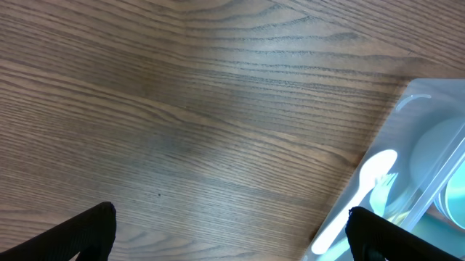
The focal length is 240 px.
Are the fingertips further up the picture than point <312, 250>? Yes.
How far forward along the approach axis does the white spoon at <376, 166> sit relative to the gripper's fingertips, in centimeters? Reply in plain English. The axial distance from the jaws to the white spoon at <376, 166> is 15.7 cm.
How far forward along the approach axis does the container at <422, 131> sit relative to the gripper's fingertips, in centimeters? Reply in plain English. The axial distance from the jaws to the container at <422, 131> is 17.1 cm.
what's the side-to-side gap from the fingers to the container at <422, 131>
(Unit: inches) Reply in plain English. To line the gripper up with the container at <422, 131>, it needs to move 8.6 in right.
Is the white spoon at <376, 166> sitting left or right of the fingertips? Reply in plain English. Aligning the TCP with the white spoon at <376, 166> requires a shift to the right.
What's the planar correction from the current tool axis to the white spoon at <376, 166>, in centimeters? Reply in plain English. The sideways and vertical offset from the gripper's axis to the white spoon at <376, 166> is 16.7 cm right and 8.5 cm down.
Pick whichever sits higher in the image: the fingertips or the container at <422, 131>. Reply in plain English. In the image, the container at <422, 131> appears higher than the fingertips.
